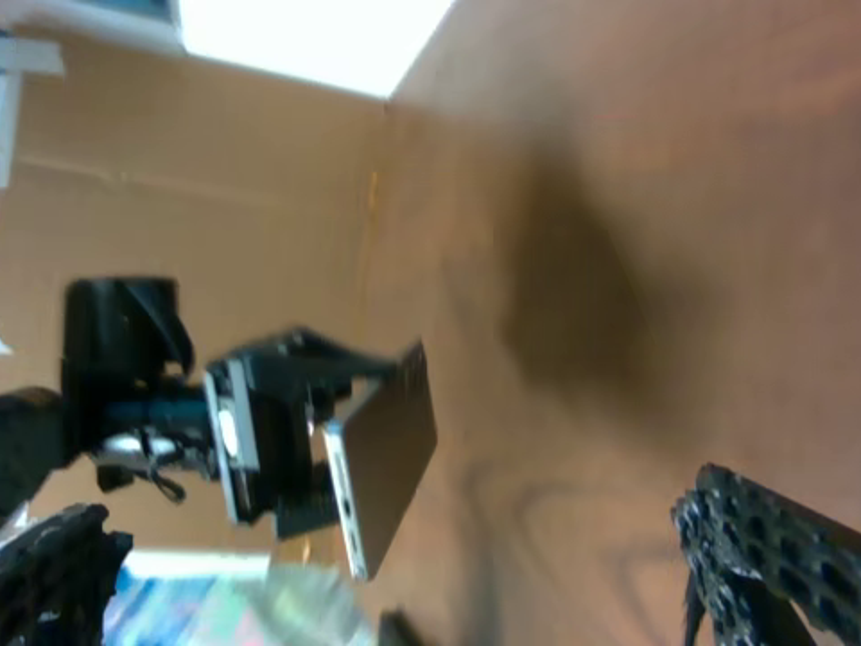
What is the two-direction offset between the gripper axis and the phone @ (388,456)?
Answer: Right: 0.007 m; down: 0.117 m
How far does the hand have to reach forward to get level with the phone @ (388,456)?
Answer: Approximately 0.171 m
